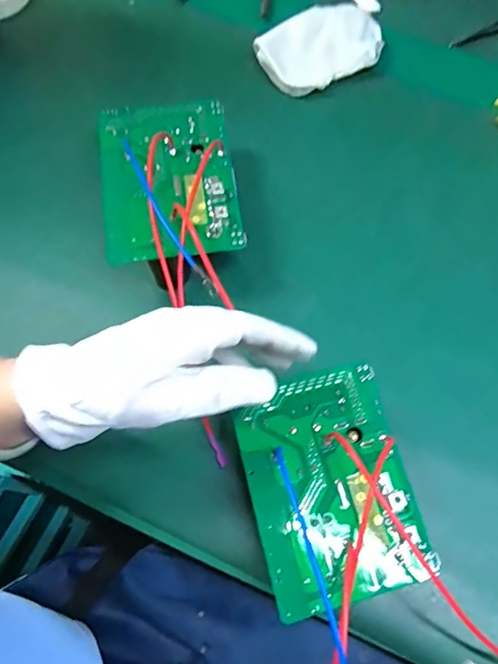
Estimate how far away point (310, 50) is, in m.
0.487
